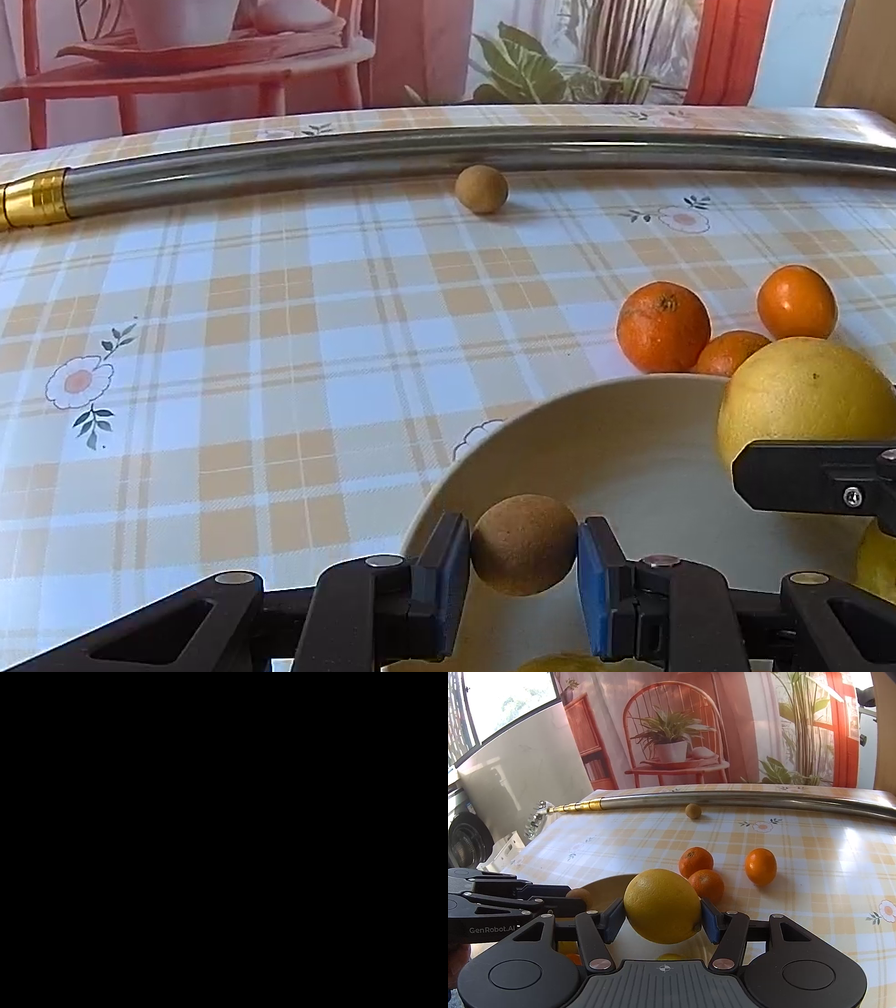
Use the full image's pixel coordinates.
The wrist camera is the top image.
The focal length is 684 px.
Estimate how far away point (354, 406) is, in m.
0.247
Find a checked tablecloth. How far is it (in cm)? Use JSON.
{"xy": [169, 337], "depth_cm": 26.2}
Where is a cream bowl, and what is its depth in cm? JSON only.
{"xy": [624, 428], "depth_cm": 22.8}
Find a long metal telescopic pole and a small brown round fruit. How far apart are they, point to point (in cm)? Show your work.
Long metal telescopic pole: at (442, 163), depth ≈ 37.3 cm
Small brown round fruit: at (524, 544), depth ≈ 14.5 cm
Offset in the image plane ≈ 16.0 cm
Depth offset = 37.3 - 14.5 = 22.8 cm
Distance = √(offset in the image plane² + depth offset²) = √(16.0² + 22.8²) = 27.9 cm
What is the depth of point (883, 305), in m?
0.341
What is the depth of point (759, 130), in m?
0.523
